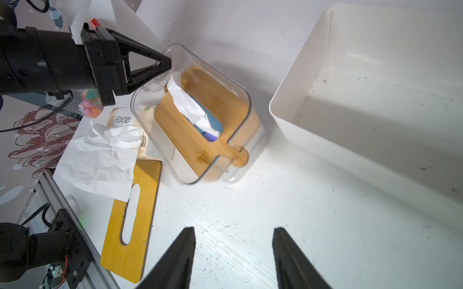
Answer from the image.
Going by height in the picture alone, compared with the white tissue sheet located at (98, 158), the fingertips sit lower.
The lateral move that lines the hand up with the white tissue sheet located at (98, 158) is 24 cm to the left.
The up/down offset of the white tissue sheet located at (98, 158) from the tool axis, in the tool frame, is 7 cm down.
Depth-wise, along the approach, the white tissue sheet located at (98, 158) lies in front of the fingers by 19 cm.
